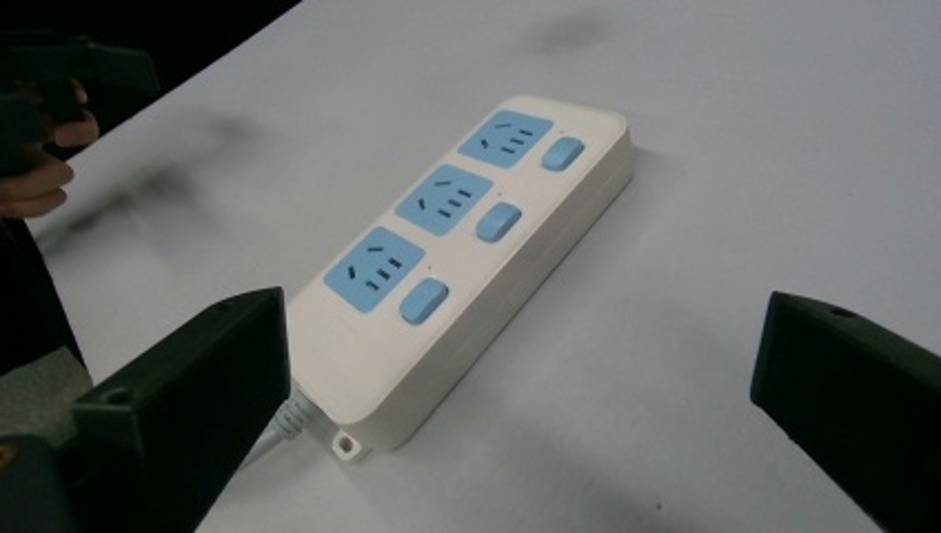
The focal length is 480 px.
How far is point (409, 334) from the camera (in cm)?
16.8
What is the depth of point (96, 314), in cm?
29.9
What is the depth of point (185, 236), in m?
0.324
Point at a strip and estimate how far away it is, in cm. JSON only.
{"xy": [467, 260], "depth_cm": 18.1}
